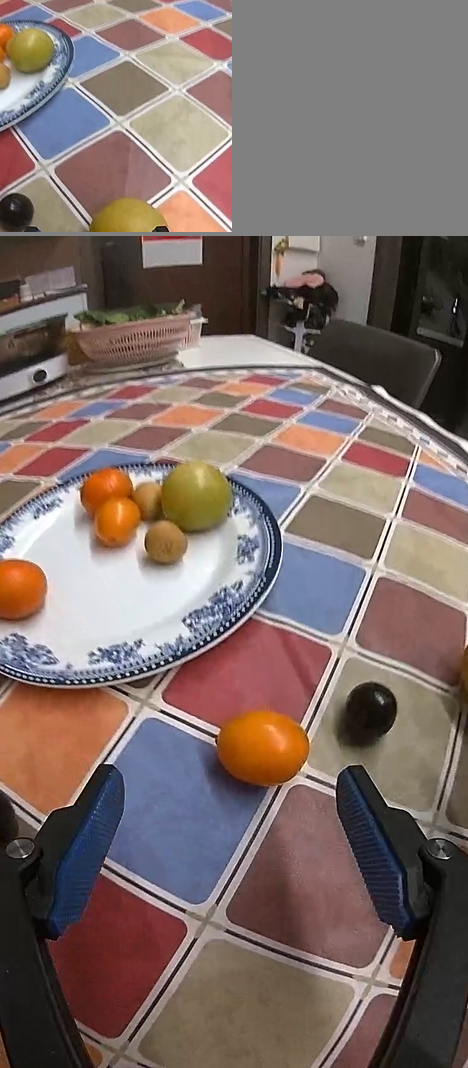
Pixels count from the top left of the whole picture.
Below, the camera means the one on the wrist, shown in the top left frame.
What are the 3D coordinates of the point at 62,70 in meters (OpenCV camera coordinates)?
(-0.053, -0.048, 0.272)

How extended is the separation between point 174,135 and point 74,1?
1.009 feet

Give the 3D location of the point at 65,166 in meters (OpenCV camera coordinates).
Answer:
(-0.040, 0.040, 0.211)

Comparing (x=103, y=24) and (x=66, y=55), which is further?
(x=103, y=24)

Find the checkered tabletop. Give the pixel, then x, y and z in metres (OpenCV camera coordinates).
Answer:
[180, 120], at (0.059, 0.003, 0.244)

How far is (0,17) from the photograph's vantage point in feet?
1.331

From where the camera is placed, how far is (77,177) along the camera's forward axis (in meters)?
0.204

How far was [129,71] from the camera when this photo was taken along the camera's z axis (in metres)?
0.291

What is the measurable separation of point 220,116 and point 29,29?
21.3 cm

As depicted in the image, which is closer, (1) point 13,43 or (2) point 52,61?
(1) point 13,43

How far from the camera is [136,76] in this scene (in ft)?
0.936

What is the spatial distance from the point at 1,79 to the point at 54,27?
4.49 inches

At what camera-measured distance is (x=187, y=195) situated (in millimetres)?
194

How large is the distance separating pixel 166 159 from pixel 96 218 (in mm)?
88

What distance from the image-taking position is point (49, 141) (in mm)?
227

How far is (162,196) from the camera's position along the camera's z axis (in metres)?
0.193

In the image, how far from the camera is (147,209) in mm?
145

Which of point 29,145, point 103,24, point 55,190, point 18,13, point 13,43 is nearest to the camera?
point 55,190
